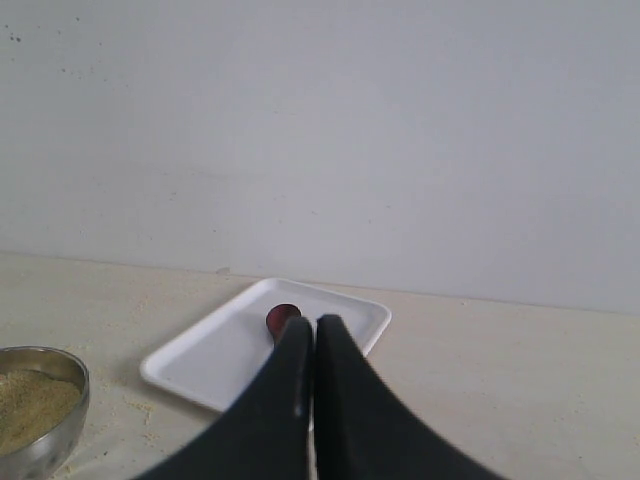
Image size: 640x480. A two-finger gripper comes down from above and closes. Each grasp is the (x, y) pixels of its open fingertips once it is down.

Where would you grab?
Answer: [[262, 318], [290, 327]]

